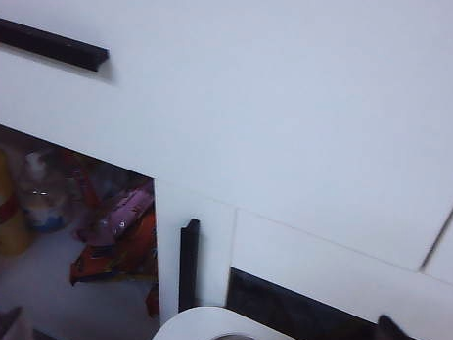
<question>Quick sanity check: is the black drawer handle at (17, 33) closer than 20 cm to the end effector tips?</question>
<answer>No.</answer>
